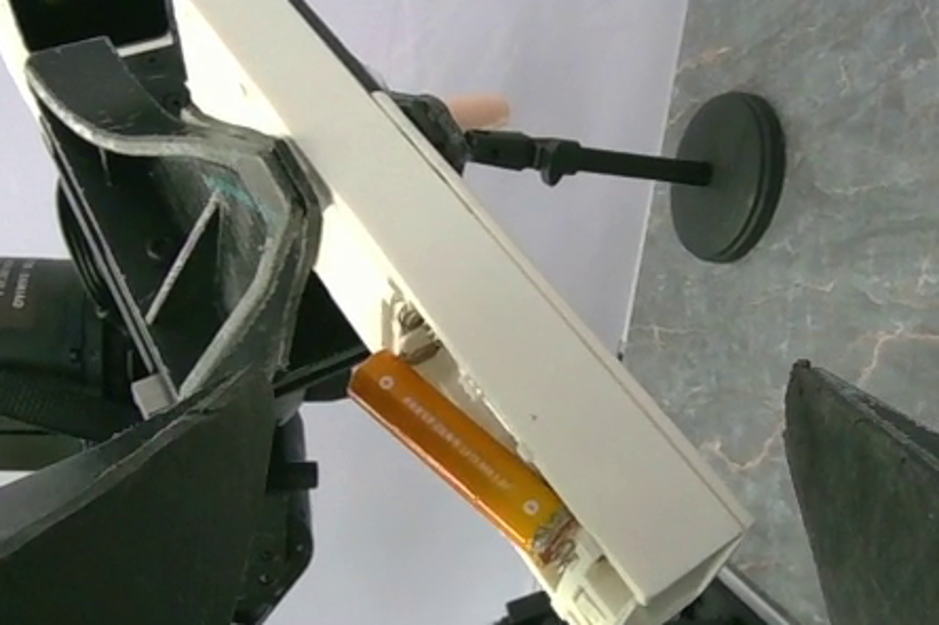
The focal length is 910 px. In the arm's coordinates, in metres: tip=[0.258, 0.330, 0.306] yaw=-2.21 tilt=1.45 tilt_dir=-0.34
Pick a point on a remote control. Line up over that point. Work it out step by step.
Remote control: at (488, 283)
Going straight down, the gripper lands at: (525, 388)
Gap right in the picture ≈ 0.011 m, after correcting for the viewing angle (in raw pixels, the point is left of the landing spot)
Gap up in the picture ≈ 0.014 m
Picture right, in the arm's axes = (cos(yaw), sin(yaw)) = (cos(-2.21), sin(-2.21)) = (-0.597, -0.803)
Picture up, in the arm's axes = (-sin(yaw), cos(yaw)) = (0.803, -0.597)
Move = gap right × picture right + gap up × picture up = 0.011 × (-0.597, -0.803) + 0.014 × (0.803, -0.597) = (0.005, -0.017) m
New position = tip + move = (0.258, 0.330) + (0.005, -0.017) = (0.263, 0.313) m
Length of the move = √(0.005² + (-0.017)²) = 0.018 m
Lined up before moving (within 0.02 m)? 0.018 < 0.02, so yes
